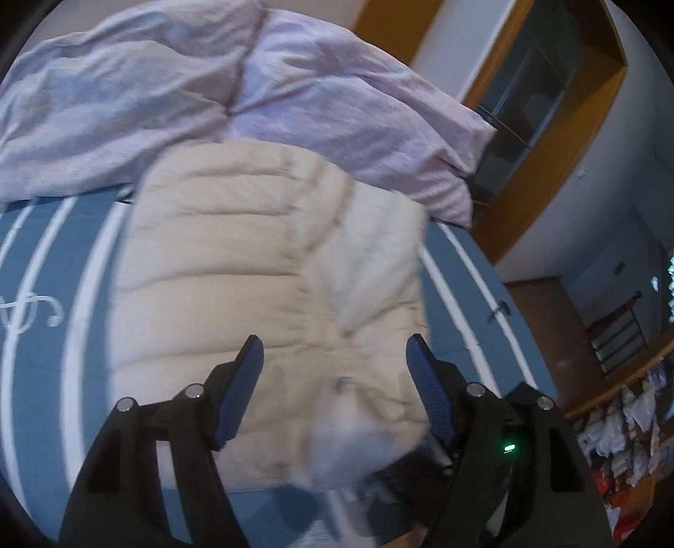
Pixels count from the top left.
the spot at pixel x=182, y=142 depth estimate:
32.2 cm
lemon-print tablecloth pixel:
no lemon-print tablecloth in this image
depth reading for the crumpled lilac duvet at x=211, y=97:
31.7 cm
